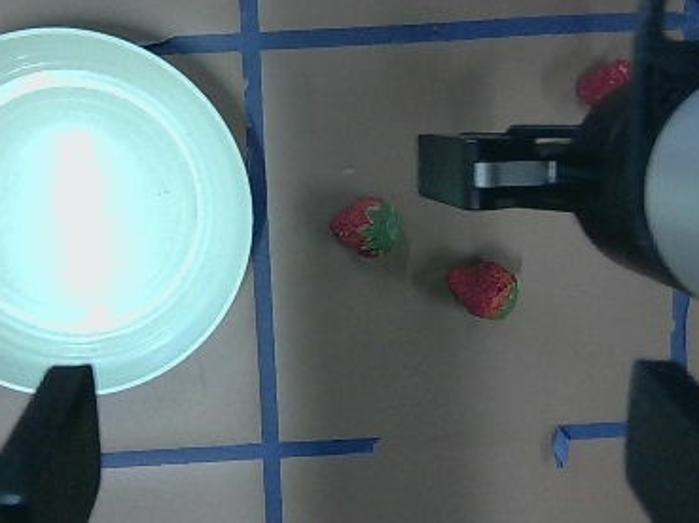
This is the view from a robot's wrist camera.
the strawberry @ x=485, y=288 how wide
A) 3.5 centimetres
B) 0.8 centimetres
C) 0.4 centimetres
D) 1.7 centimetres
A)
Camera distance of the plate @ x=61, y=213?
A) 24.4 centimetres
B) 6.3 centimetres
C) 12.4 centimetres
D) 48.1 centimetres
D)
